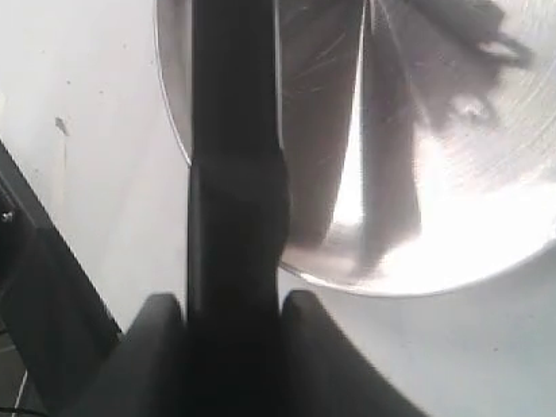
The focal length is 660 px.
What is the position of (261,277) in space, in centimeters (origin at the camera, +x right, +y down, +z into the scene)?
(-0.3, 1.1, 10.5)

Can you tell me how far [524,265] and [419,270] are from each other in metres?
0.039

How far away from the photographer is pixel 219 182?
104mm

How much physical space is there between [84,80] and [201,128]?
365mm

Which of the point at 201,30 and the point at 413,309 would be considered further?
the point at 413,309

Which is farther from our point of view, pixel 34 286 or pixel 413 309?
pixel 34 286

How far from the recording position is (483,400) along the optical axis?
0.847 feet

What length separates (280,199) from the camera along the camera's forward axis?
10.6 cm

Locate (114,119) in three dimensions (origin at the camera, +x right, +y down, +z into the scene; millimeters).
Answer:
(-106, -57, 419)

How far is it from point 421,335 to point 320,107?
4.16 inches

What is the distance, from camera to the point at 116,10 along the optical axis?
41.0 cm

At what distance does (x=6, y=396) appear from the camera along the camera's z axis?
2342 millimetres

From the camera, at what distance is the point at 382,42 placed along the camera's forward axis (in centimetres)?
27.6

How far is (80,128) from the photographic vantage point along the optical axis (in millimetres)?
450

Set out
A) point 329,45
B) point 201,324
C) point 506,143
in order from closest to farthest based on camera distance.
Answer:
point 201,324, point 506,143, point 329,45

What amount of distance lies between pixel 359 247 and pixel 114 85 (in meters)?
0.213

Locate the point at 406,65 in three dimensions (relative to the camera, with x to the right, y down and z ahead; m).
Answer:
(0.051, -0.057, 0.269)

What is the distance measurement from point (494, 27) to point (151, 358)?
19.9cm

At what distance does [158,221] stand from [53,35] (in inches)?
7.12

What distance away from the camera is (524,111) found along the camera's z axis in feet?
0.783

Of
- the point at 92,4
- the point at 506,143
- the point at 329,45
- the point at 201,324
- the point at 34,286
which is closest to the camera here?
the point at 201,324

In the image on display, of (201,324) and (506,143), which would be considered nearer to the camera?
(201,324)

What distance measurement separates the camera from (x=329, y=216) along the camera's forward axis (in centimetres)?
29.8
